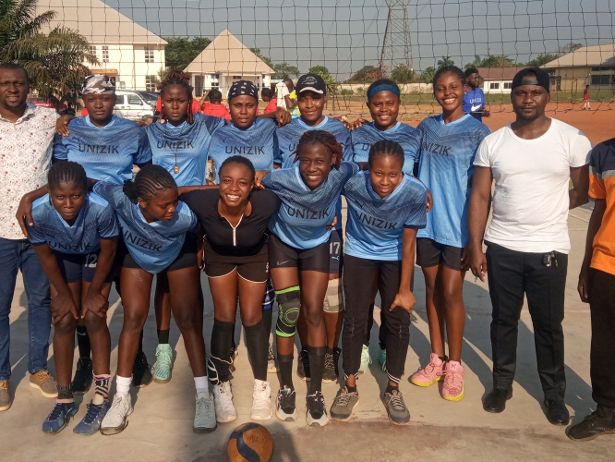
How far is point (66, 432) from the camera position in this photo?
11.2 feet

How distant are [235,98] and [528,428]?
271cm

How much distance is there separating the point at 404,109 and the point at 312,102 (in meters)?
22.5

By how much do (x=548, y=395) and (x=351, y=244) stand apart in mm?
1436

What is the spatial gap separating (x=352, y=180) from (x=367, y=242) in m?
0.39

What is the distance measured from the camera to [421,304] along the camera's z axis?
5.64 metres

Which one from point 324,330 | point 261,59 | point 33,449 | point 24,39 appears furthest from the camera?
point 24,39

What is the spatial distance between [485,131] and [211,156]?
1829 mm

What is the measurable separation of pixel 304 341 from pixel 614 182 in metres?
1.99

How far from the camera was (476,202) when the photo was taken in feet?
12.2

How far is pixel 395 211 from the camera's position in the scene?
3567 millimetres

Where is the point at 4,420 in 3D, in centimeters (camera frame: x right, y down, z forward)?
(-177, 111, 354)

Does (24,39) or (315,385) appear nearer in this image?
(315,385)

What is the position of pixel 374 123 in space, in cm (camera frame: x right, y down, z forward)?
(45, -73, 415)

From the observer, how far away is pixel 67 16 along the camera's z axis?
3650 cm

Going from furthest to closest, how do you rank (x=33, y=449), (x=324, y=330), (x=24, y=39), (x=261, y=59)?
(x=24, y=39) → (x=261, y=59) → (x=324, y=330) → (x=33, y=449)

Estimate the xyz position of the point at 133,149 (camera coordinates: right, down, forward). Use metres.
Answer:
(-1.16, -0.54, 3.99)

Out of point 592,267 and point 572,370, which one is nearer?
point 592,267

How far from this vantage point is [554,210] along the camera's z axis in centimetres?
358

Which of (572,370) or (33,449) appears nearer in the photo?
(33,449)

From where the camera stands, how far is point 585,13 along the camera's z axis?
6.09 meters

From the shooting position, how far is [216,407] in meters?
3.68

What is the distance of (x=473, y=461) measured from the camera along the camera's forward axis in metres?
3.29
